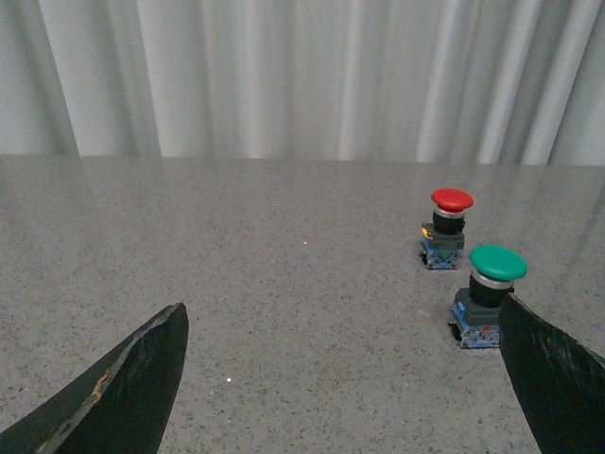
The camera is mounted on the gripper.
If someone blew on the red-capped button seen at (452, 200) from the side facing away from the middle of the photo, which way would it drift in the image, left or right?

left

Suppose you stand behind the camera facing the same way. Which shoulder, left or right, is the red-capped button seen at (452, 200) farther from?

left

